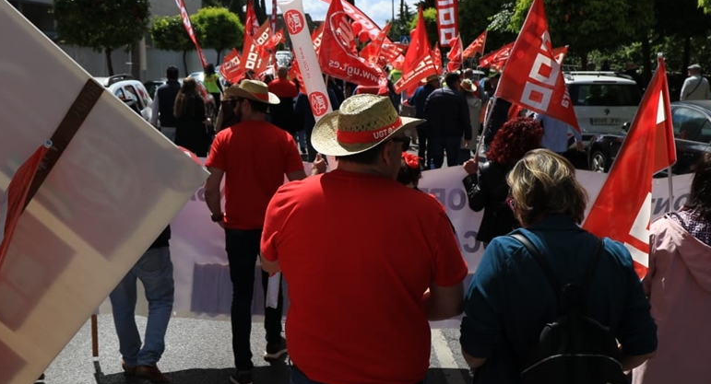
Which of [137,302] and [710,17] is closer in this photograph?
[137,302]

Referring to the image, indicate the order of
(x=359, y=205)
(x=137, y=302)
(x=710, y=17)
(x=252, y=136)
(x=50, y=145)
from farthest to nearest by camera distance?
(x=710, y=17) > (x=137, y=302) > (x=252, y=136) > (x=359, y=205) > (x=50, y=145)

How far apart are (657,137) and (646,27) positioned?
16428 mm

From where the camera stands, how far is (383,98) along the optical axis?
2.75 m

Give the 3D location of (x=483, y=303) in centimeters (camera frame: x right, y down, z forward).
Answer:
(39, 34, 243)

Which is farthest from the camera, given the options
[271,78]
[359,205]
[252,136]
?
[271,78]

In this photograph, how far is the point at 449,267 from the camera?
8.26ft

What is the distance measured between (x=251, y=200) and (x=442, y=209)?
84.0 inches

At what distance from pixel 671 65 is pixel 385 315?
3316 cm

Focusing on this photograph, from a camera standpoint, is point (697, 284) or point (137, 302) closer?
point (697, 284)

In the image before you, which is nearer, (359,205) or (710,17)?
(359,205)

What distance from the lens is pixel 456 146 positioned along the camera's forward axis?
1148 centimetres

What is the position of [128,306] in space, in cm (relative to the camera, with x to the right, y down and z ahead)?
(-140, 70, 472)

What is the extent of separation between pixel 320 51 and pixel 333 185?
666cm

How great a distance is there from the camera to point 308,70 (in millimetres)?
5463

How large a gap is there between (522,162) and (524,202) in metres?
0.15

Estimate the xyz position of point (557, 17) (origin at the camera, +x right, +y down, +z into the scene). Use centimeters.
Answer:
(457, -397, 1792)

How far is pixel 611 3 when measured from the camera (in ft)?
57.4

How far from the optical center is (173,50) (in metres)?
40.3

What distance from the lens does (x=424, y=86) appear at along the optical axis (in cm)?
1282

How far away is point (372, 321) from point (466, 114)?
911cm

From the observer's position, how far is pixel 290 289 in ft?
8.84

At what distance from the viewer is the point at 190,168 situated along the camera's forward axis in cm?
190
